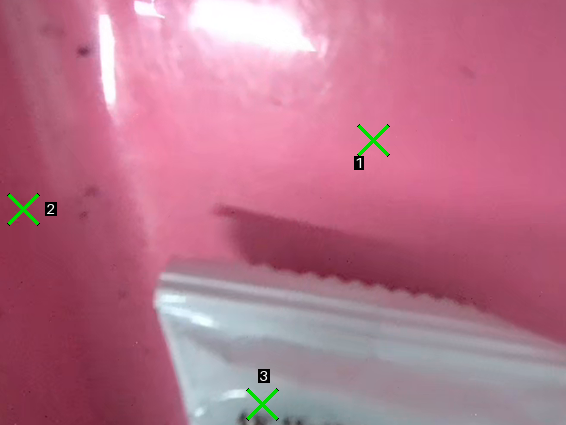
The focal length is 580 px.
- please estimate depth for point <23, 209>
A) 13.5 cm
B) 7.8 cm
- B) 7.8 cm
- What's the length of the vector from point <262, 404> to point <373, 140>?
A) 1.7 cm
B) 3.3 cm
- B) 3.3 cm
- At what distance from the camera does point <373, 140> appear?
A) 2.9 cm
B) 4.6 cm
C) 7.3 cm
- C) 7.3 cm
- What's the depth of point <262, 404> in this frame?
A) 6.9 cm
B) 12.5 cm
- A) 6.9 cm
